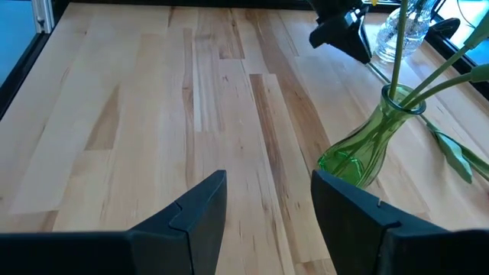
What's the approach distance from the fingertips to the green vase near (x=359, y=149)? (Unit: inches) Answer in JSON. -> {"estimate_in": 5.2}
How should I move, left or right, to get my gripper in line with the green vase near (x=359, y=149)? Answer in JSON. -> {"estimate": "right"}
